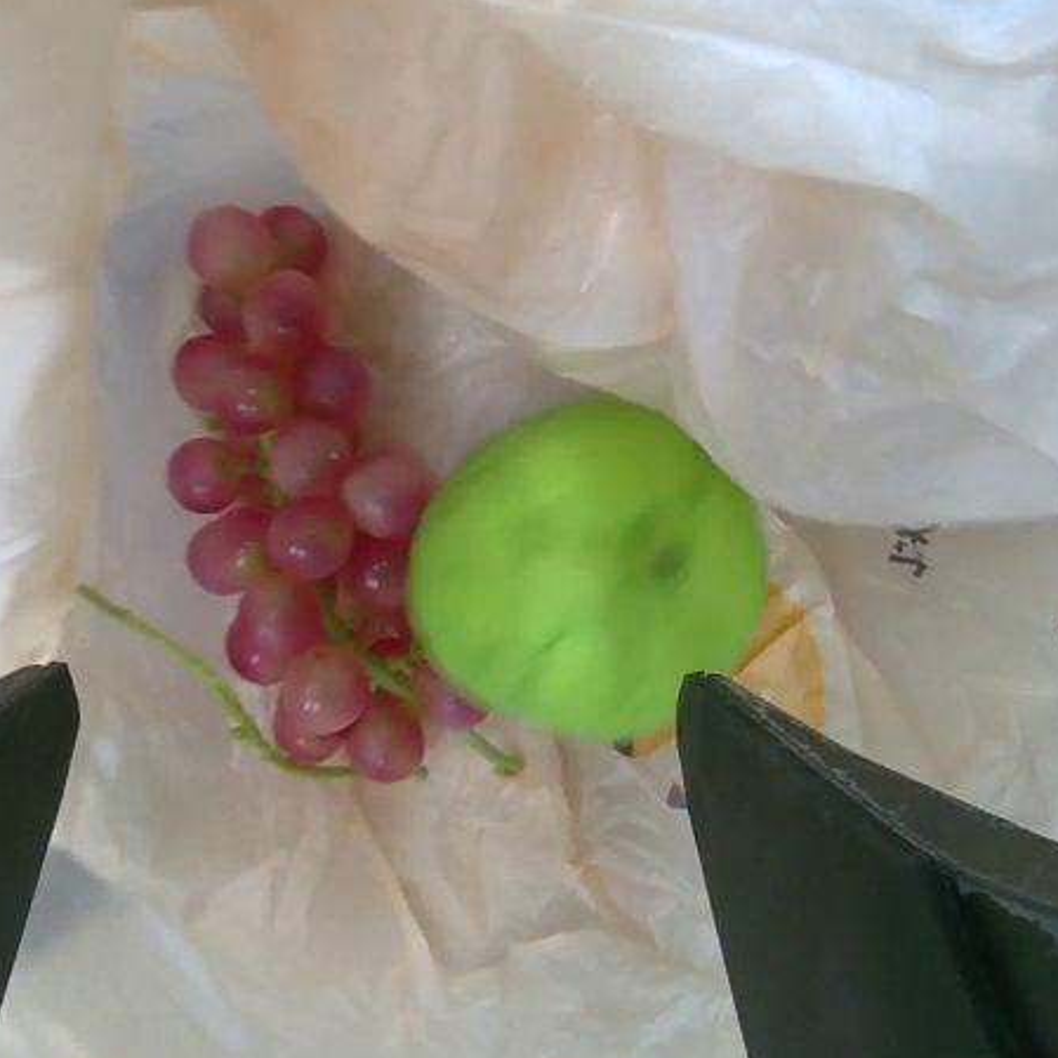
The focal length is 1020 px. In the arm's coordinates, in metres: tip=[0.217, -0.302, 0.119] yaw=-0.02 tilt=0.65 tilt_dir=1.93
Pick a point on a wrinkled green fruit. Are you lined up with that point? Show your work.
Wrinkled green fruit: at (587, 552)
Spot straight below the gripper: (448, 599)
Gap right in the picture ≈ 0.026 m
Gap up in the picture ≈ 0.012 m
Picture right, in the arm's axes = (cos(yaw), sin(yaw)) = (cos(-0.02), sin(-0.02)) = (1.000, -0.020)
Picture up, in the arm's axes = (-sin(yaw), cos(yaw)) = (0.020, 1.000)
Move = gap right × picture right + gap up × picture up = 0.026 × (1.000, -0.020) + 0.012 × (0.020, 1.000) = (0.026, 0.011) m
Target = tip + move = (0.217, -0.302) + (0.026, 0.011) = (0.243, -0.291) m
Length of the move = √(0.026² + 0.011²) = 0.028 m
Lined up (within 0.02 m)? 0.028 ≥ 0.02, so no
